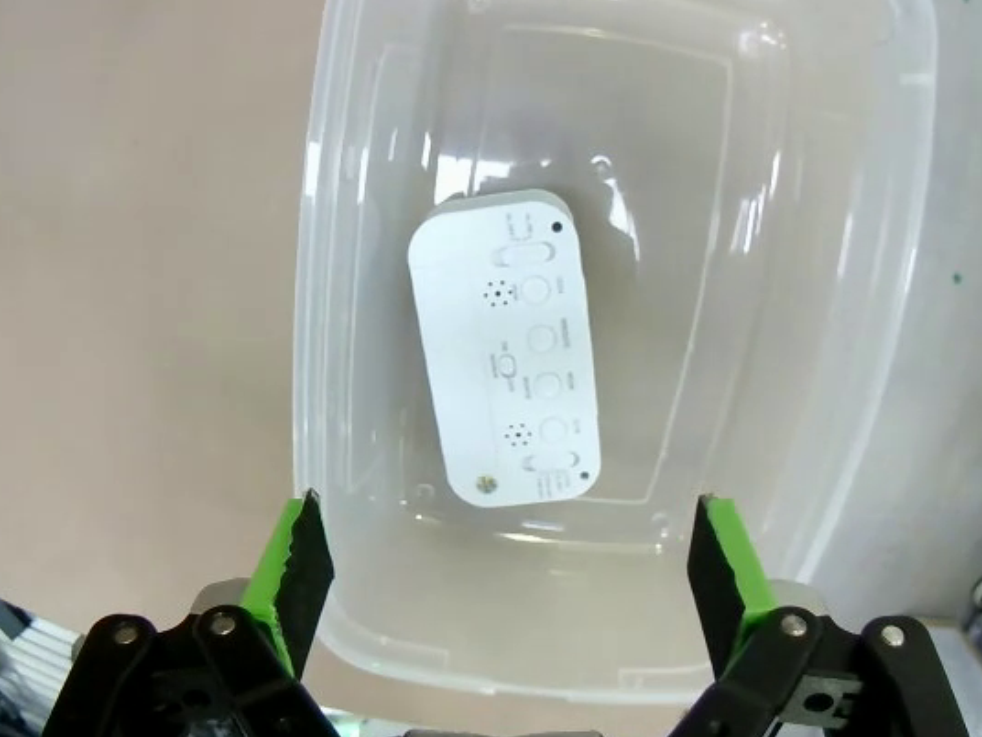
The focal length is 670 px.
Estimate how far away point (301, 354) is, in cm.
22.6
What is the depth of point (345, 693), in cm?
41.4
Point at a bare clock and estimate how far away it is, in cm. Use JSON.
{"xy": [521, 352], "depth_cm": 28.1}
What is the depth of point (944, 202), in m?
1.016
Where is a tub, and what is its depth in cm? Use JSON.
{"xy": [345, 235], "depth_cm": 23.2}
